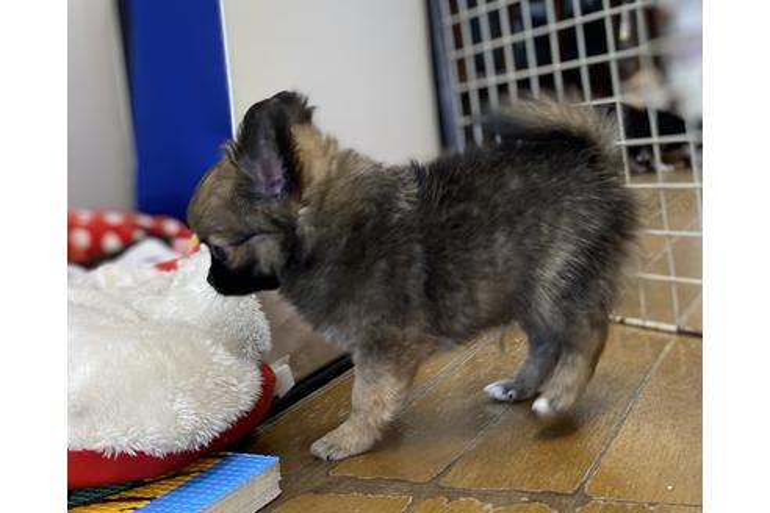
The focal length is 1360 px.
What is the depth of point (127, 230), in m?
0.905
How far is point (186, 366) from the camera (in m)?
0.631
